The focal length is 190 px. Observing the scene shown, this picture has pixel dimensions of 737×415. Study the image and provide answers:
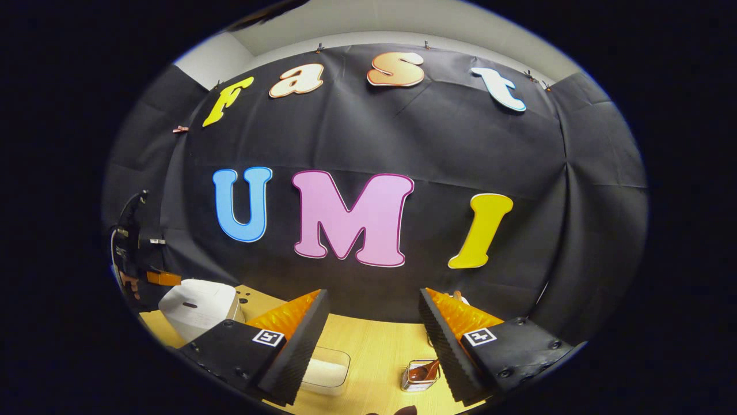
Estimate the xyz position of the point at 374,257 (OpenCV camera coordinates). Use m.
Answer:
(0.014, 0.148, 0.534)

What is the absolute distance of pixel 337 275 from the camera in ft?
1.915

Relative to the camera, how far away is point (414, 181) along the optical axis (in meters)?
0.492

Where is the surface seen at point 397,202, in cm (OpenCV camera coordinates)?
(7.6, -3.7, 49.7)

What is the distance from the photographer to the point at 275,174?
1.718ft

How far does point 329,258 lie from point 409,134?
496 mm

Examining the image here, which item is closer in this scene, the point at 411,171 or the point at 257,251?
the point at 411,171

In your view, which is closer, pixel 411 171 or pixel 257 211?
pixel 411 171

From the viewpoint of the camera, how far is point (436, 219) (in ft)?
1.655

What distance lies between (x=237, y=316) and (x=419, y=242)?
0.607 m

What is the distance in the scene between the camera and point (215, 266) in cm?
66.7

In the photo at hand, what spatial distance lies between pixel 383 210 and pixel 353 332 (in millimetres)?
525

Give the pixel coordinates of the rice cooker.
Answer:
[196,305]

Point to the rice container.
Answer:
[326, 369]

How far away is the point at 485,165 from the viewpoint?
0.464 m

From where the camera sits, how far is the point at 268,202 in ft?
1.774

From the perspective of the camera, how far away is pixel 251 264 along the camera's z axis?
0.627 metres

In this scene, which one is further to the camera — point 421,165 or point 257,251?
point 257,251

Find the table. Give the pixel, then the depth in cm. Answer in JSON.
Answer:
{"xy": [375, 346], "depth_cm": 47.9}

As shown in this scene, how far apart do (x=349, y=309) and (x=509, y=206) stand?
720mm
